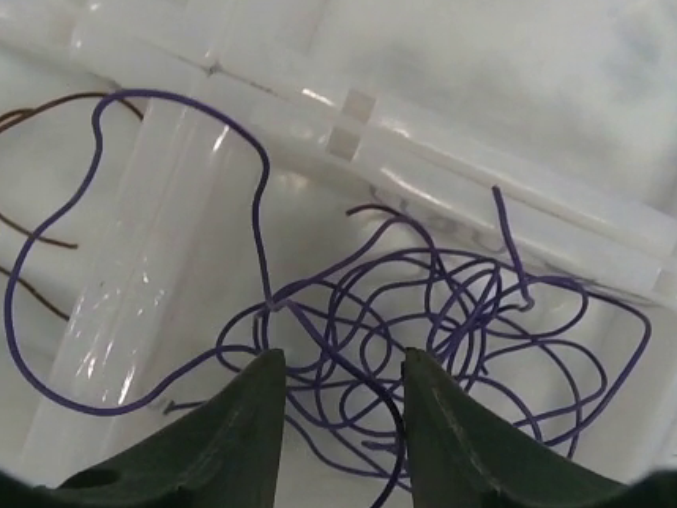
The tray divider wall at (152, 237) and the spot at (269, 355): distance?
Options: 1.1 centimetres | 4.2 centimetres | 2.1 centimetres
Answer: 4.2 centimetres
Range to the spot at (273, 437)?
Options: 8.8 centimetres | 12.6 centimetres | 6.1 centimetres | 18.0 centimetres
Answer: 12.6 centimetres
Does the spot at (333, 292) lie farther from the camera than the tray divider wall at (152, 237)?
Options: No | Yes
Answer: Yes
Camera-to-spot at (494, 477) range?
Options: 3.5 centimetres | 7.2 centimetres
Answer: 7.2 centimetres
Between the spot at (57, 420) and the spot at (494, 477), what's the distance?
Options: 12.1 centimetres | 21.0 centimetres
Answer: 12.1 centimetres
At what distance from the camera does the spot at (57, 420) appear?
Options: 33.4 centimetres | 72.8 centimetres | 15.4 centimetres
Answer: 15.4 centimetres
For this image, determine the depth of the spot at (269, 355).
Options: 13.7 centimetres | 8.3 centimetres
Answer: 13.7 centimetres
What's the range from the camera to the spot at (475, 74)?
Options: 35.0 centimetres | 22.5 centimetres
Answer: 22.5 centimetres
